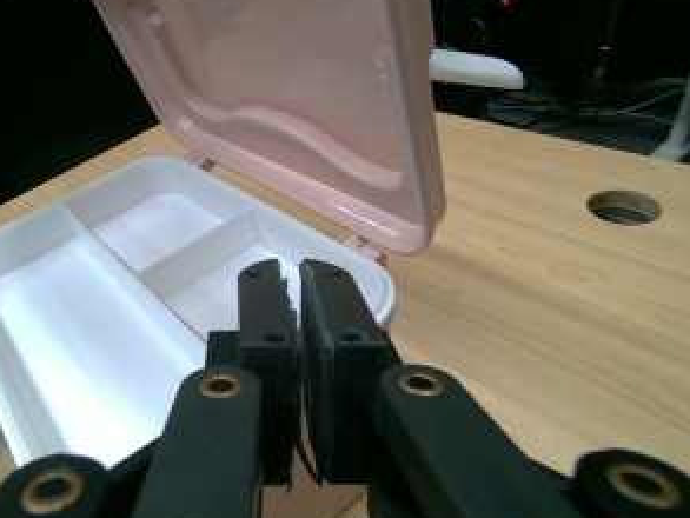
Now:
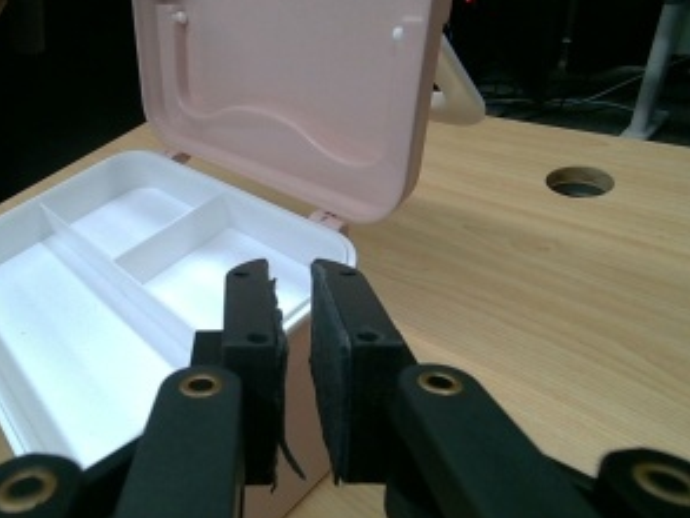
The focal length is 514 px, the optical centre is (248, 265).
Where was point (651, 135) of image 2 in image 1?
[689, 151]
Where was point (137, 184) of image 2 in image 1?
[163, 190]
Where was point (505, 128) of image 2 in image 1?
[544, 144]
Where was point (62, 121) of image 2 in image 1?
[87, 111]
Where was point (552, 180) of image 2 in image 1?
[593, 203]
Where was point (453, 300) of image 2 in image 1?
[485, 328]
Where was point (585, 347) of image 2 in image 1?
[626, 389]
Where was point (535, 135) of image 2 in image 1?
[577, 154]
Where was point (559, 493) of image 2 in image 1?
on the gripper
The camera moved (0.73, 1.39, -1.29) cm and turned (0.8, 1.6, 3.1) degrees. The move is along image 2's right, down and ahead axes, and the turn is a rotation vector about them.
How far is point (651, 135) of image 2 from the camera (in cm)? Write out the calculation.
Match in image 1: (689, 151)
Lens distortion: small
With the camera's turn undone = (689, 151) rotated by (-0.8, -1.6, -3.1) degrees = (657, 138)
Disparity in x = 657 - 651 = 6 px, too small to triangulate
Depth by eye ≈ 148.6 cm
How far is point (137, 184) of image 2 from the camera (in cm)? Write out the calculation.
Match in image 1: (163, 190)
Lens distortion: small
With the camera's turn undone = (163, 190) rotated by (-0.8, -1.6, -3.1) degrees = (145, 202)
Disparity in y = 202 - 184 = 18 px
Pixels from centre = 202 - 265 = -63 px
Depth = (focal length × move down - pixels from centre × move ahead) / disparity = (514 × 1.39 - (-63) × (-1.29)) / 18 = (714.46 - 81.27) / 18 = 633.19 / 18 = 35.2 cm
